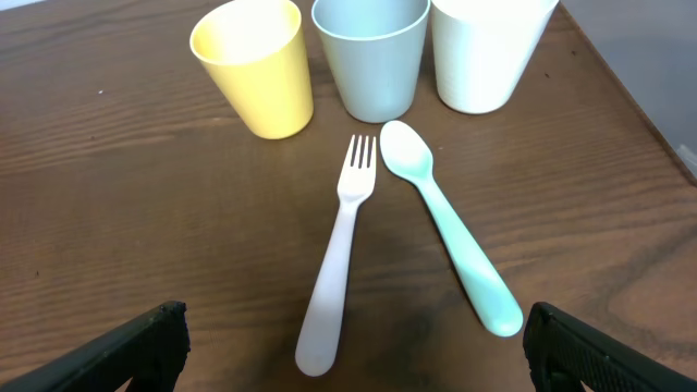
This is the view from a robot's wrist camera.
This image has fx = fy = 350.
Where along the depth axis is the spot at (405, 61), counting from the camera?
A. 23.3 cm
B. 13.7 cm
A
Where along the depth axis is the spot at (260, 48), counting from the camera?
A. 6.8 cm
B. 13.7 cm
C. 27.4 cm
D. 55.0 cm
C
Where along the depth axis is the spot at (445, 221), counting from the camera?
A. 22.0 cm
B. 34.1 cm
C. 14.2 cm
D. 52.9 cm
A
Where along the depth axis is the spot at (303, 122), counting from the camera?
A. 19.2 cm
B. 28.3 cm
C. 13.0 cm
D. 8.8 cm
B
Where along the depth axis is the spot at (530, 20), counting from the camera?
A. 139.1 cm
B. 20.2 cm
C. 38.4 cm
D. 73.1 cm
B
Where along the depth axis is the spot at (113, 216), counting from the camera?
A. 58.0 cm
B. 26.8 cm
B
